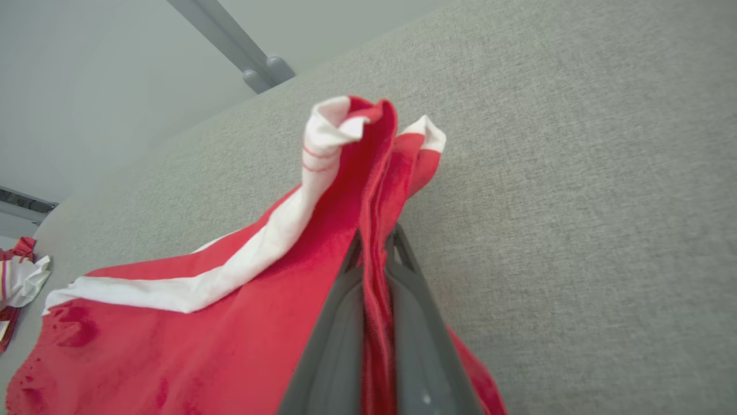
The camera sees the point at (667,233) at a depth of 11.6 cm.
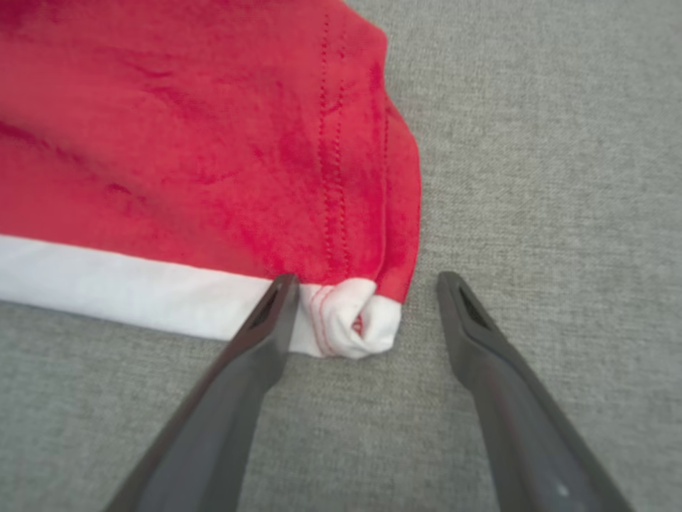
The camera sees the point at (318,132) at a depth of 10.2 cm.
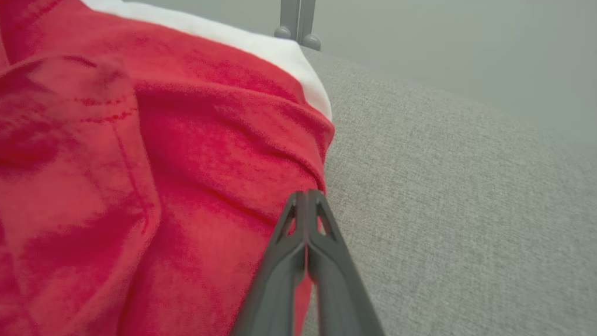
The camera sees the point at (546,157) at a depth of 22.2 cm.
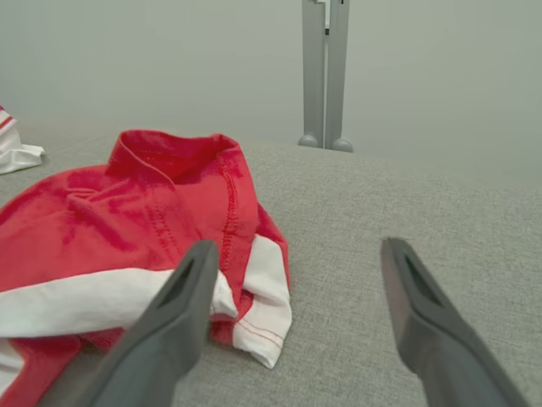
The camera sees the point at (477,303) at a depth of 23.7 cm.
